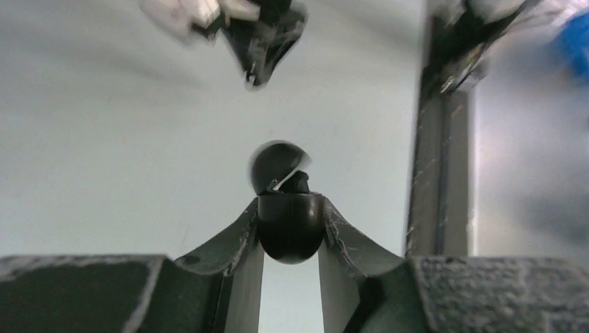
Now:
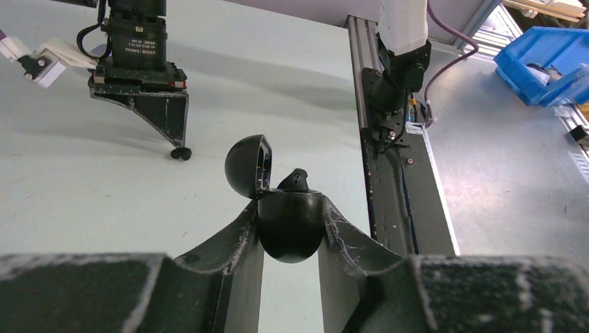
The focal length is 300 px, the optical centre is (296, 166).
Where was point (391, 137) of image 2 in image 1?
[449, 81]
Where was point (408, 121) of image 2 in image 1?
[466, 69]
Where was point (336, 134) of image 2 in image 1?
[401, 69]
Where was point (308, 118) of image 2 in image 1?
[380, 49]
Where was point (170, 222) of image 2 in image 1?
[260, 116]
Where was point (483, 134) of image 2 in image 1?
[525, 101]
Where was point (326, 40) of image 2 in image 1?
out of view
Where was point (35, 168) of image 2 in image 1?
[151, 42]
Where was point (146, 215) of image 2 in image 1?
[241, 106]
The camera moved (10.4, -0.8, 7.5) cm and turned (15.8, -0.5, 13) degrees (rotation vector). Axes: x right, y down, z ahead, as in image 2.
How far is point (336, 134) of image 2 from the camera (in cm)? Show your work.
Same point in image 1: (401, 69)
Lens distortion: small
Without the rotation = (401, 69) rotated by (-15.8, 0.5, -13) degrees = (384, 134)
Parallax in x = 384 - 336 = 48 px
Pixels from centre = 384 - 296 = 88 px
Depth = (focal length * move right - pixels from centre * move ahead) / parallax = (300 * 10.4 - 88 * 7.5) / 48 = (3120 - 660) / 48 = 2460 / 48 = 51.2 cm
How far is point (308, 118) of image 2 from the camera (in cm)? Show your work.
Same point in image 1: (380, 49)
Lens distortion: small
Without the rotation = (380, 49) rotated by (-15.8, 0.5, -13) degrees = (359, 122)
Parallax in x = 359 - 308 = 51 px
Pixels from centre = 359 - 296 = 63 px
Depth = (focal length * move right - pixels from centre * move ahead) / parallax = (300 * 10.4 - 63 * 7.5) / 51 = (3120 - 472.5) / 51 = 2647.5 / 51 = 51.9 cm
